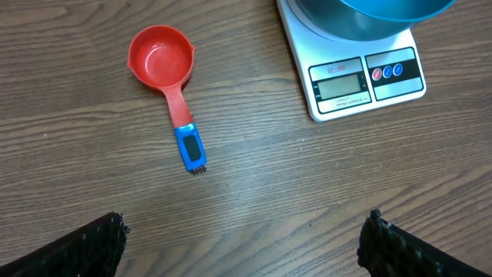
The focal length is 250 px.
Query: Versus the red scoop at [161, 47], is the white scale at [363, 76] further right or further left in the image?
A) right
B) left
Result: A
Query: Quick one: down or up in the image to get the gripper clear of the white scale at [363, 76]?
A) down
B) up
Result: A
